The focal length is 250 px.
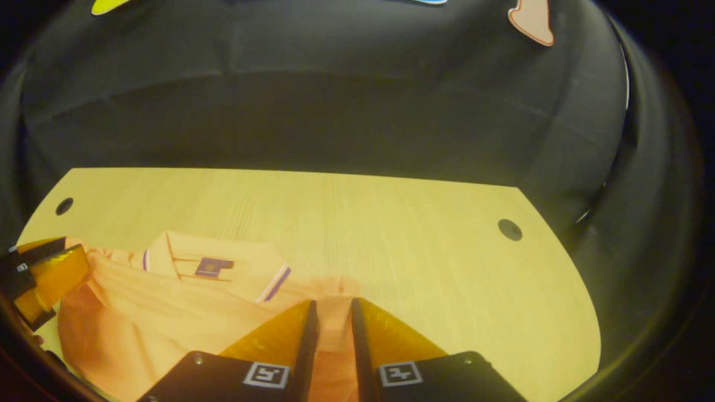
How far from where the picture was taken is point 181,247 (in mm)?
217

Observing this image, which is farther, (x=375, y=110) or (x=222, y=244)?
(x=375, y=110)

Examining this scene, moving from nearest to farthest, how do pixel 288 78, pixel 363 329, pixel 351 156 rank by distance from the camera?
pixel 363 329 → pixel 288 78 → pixel 351 156

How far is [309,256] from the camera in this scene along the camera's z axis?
0.858 feet

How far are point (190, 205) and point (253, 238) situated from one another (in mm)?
124

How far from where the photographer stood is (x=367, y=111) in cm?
35.9

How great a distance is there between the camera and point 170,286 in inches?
6.80

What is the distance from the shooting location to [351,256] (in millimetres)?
272

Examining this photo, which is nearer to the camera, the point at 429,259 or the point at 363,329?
the point at 363,329

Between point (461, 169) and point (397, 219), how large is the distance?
211 mm

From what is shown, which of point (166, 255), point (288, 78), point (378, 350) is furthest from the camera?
point (288, 78)

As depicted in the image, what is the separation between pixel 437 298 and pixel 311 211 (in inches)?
8.09

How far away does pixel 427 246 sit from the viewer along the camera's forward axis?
30.3 centimetres

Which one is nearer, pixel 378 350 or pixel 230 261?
pixel 378 350

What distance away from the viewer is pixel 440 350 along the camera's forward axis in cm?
8.0

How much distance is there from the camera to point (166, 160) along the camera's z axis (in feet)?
1.164

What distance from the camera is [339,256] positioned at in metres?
0.268

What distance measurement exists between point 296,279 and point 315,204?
0.436 feet

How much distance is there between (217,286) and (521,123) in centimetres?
58.3

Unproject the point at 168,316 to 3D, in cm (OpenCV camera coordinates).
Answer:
(-17.6, 12.6, 14.8)

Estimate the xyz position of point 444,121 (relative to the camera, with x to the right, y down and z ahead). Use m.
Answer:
(0.155, -0.155, 0.379)

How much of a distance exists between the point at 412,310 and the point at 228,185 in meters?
0.320

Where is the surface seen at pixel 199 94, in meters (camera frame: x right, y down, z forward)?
(-0.257, -0.203, 0.297)
